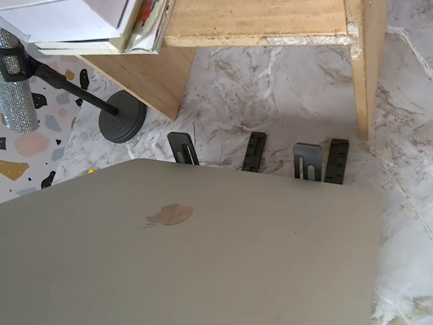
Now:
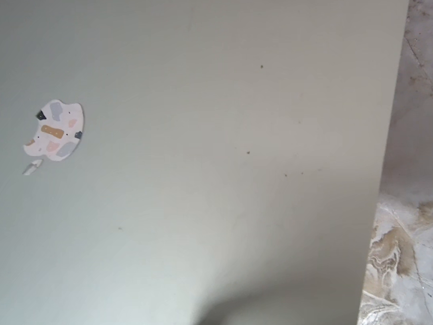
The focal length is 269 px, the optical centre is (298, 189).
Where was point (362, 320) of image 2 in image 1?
out of view
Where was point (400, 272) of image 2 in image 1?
out of view
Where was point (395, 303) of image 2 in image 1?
out of view
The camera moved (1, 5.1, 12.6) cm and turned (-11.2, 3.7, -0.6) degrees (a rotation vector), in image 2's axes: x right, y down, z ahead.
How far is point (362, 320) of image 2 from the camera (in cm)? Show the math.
In image 1: out of view, so can't triangulate
Estimated depth ≈ 27.0 cm
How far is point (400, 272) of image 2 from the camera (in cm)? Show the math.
In image 1: out of view, so can't triangulate
Estimated depth ≈ 26.6 cm
